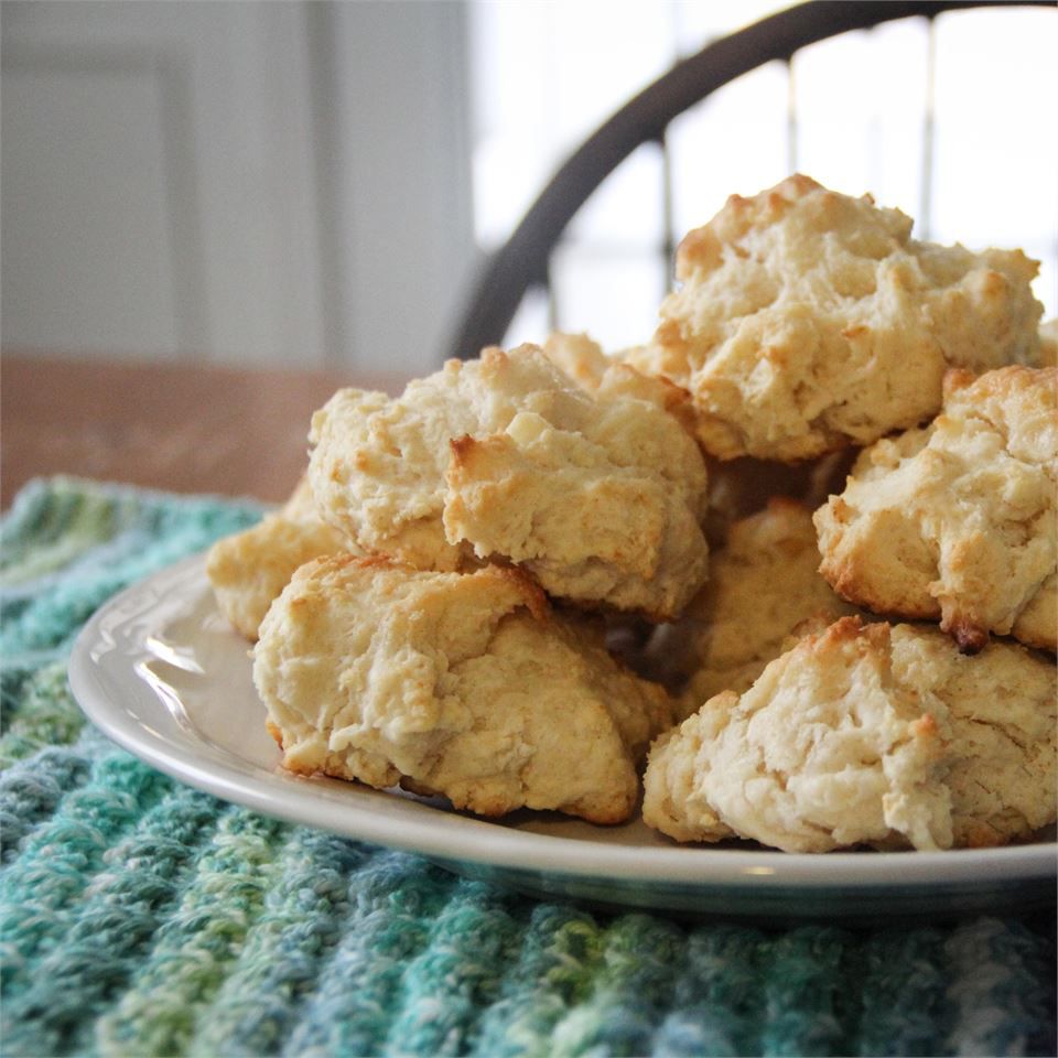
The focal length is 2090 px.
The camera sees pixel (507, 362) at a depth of 392 mm.
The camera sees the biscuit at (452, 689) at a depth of 363 mm.
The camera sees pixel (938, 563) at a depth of 358 mm.
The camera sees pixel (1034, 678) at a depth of 355 mm.
